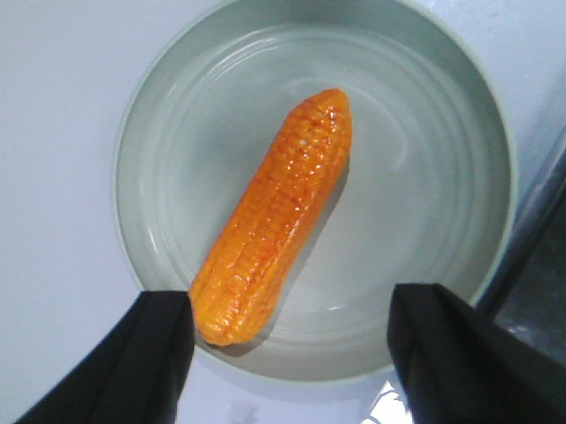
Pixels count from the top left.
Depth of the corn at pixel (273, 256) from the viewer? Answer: Estimated at 19.8 cm.
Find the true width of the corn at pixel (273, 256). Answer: Maybe 3.6 cm.
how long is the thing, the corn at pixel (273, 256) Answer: around 13.2 cm
